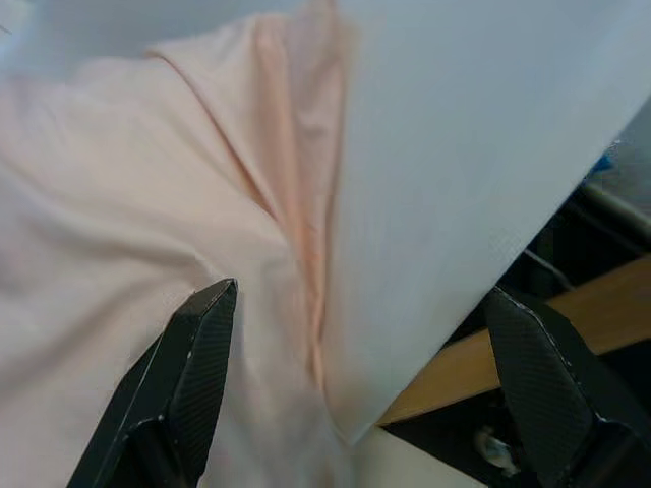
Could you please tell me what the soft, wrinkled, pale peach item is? It is a piece of fabric.
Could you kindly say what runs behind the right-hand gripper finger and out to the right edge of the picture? It is a light brown strip that looks like wood.
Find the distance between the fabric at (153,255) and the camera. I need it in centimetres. 12.9cm
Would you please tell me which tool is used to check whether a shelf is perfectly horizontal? A spirit level
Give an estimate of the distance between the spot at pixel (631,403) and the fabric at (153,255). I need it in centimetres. 12.4cm
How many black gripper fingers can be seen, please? There are two black gripper fingers.
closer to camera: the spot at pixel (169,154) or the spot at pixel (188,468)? The spot at pixel (188,468)
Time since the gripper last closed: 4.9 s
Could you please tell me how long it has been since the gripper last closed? 4.9 s
